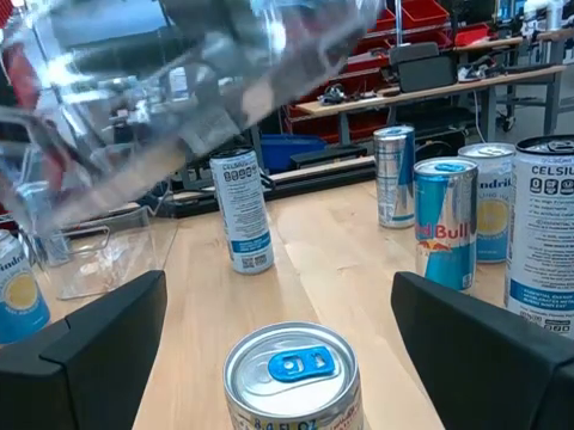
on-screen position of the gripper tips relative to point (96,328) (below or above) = above
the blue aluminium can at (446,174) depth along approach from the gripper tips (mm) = 224
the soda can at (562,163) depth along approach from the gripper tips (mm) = 158
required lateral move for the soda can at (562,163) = right
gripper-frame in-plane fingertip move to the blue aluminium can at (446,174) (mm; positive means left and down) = [-160, 26]
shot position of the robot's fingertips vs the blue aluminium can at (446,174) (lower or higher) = lower
